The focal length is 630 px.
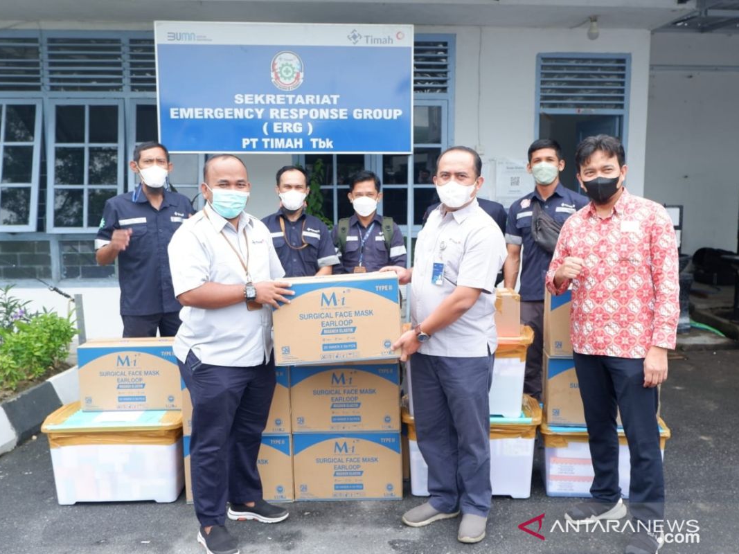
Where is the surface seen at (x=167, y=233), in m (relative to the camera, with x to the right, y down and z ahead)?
(-1.12, -0.24, 3.53)

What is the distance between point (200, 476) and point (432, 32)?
4.12 metres

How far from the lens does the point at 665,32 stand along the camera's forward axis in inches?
340

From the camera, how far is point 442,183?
2646 mm

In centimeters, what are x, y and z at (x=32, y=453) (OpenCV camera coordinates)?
(-192, 101, 365)

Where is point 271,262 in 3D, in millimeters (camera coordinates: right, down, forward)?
(-433, -63, 2799)

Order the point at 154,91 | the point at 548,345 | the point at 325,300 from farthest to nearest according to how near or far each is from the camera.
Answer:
the point at 154,91 > the point at 548,345 > the point at 325,300

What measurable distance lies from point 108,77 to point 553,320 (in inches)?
164

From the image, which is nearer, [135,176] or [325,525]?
[325,525]

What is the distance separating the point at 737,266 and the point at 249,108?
5.05 m

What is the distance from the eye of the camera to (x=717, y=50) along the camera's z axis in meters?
8.92

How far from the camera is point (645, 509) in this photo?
252 centimetres

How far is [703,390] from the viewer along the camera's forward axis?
4.62 meters

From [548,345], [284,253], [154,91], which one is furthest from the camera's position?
[154,91]

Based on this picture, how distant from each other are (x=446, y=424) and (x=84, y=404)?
5.86 feet

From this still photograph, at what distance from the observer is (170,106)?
4.62 meters

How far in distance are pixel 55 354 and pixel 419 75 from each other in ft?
11.5

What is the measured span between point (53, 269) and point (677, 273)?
491 cm

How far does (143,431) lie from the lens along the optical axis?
2.97 meters

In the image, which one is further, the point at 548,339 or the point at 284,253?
the point at 284,253

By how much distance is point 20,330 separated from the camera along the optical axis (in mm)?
4238

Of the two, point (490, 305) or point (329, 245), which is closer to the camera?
point (490, 305)

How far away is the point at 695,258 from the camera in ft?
30.2
